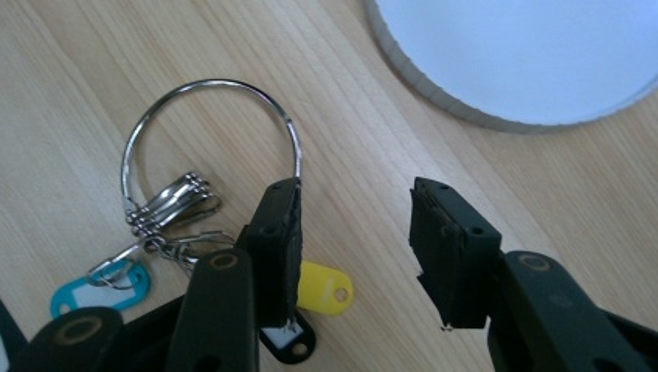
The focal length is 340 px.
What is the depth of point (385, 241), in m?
0.167
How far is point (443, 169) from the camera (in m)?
0.170
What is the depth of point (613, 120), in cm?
17.3
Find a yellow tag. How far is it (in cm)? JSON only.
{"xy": [325, 290], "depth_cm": 16.1}
